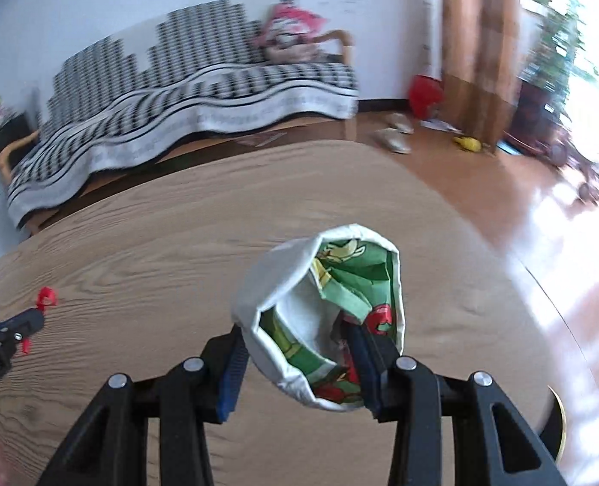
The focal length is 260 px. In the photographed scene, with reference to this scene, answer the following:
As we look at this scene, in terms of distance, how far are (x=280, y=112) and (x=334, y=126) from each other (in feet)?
2.08

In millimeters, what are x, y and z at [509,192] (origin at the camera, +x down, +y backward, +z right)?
(-282, -1052, 1114)

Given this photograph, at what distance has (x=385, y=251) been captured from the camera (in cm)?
11.0

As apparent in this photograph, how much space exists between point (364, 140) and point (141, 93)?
4.085 ft

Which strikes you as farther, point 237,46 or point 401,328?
point 237,46

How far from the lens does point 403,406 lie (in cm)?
6.1

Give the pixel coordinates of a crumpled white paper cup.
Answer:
(281, 278)

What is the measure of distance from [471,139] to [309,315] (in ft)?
5.85

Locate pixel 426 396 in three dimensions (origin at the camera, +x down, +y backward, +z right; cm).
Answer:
(4.3, -5.9, 3.6)

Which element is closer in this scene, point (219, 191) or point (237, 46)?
point (219, 191)

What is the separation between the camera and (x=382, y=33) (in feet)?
4.45

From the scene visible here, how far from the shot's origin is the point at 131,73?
3.047 ft

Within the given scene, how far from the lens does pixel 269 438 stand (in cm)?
14.4

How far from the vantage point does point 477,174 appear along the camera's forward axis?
1.15 m

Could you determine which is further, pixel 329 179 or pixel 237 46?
pixel 237 46

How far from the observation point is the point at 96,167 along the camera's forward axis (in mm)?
709

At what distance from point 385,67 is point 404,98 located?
13.46 inches

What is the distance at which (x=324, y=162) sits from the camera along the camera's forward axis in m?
0.38
